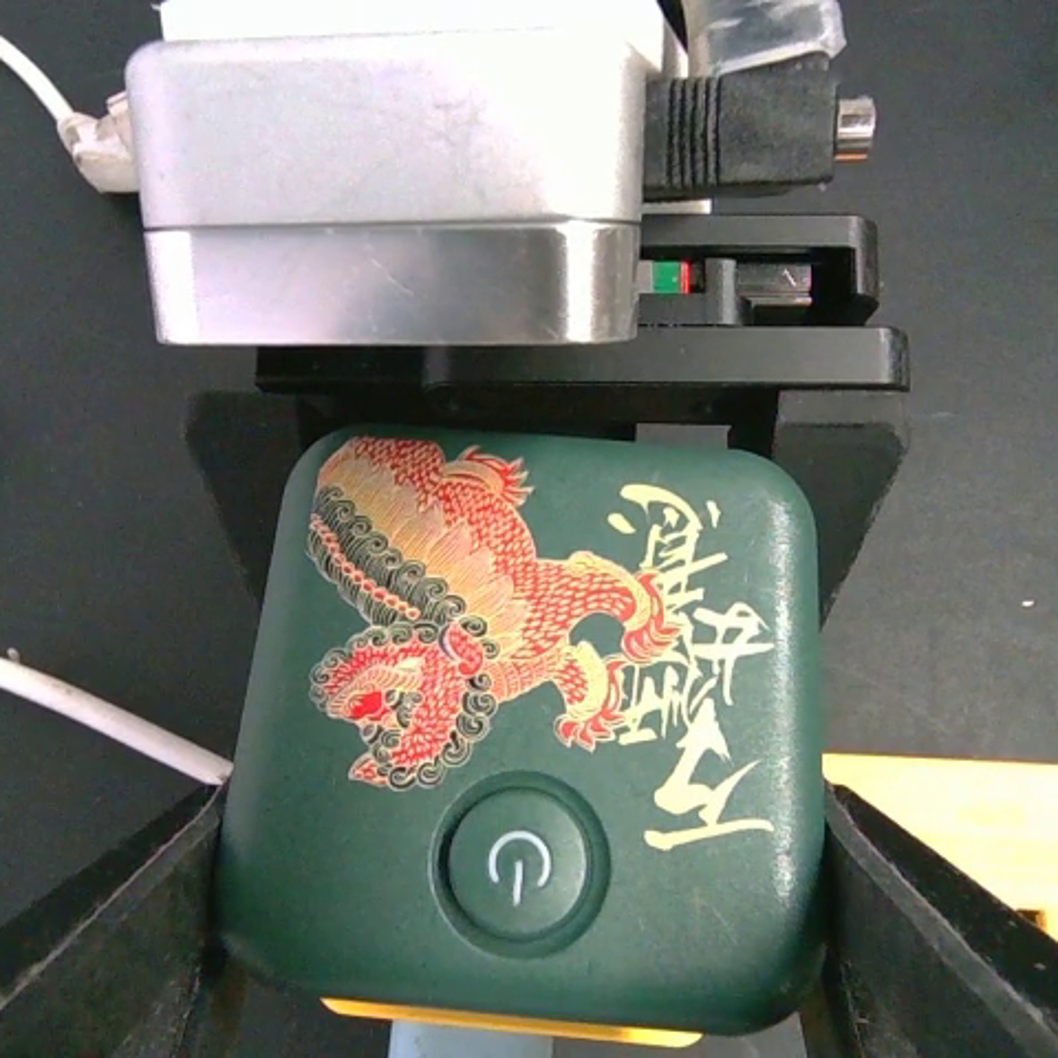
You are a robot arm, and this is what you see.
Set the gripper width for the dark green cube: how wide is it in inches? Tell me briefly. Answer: Somewhere near 2.2 inches.
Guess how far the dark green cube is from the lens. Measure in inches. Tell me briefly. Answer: Close to 3.1 inches.
